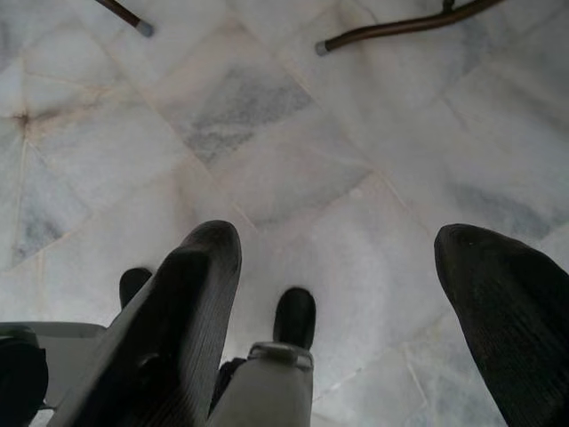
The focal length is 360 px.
the spot at <155, 132> depth (from camera): 71 centimeters
the spot at <114, 301> depth estimate: 67 centimeters
measured depth of the spot at <343, 105>: 69 centimeters
estimated depth of the spot at <364, 114>: 69 centimeters
